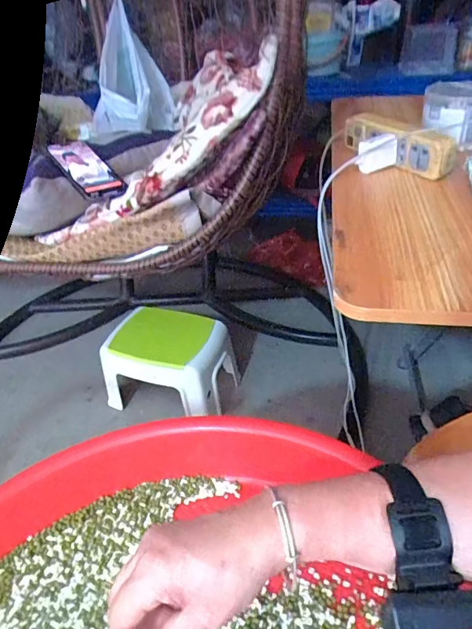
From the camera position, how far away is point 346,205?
615 millimetres

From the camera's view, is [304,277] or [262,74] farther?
[304,277]

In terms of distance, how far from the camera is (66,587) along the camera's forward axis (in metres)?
0.414

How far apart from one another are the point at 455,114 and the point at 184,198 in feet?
1.442

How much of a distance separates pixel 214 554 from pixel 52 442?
1.020 meters

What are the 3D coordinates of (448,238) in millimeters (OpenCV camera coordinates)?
(238, -86, 519)

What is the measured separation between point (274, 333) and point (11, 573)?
40.74 inches

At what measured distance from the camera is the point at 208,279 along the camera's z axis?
5.254ft

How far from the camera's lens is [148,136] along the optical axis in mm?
972

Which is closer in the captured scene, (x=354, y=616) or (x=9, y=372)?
(x=354, y=616)

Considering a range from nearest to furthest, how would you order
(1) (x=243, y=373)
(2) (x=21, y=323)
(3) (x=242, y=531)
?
(3) (x=242, y=531) → (1) (x=243, y=373) → (2) (x=21, y=323)

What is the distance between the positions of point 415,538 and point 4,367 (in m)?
1.325

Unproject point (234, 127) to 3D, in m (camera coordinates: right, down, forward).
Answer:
(-0.003, -0.274, 0.676)

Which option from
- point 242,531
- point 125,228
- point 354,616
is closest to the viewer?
point 242,531

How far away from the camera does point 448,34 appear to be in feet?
4.330

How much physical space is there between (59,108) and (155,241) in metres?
0.954

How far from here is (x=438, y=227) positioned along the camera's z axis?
543 millimetres

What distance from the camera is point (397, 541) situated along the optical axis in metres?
0.302

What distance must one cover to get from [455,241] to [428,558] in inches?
13.35

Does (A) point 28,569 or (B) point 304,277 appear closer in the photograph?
(A) point 28,569

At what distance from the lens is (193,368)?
42.08 inches

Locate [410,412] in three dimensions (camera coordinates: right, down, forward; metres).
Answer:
(0.482, 0.270, 1.276)

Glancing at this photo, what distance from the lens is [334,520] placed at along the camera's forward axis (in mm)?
300
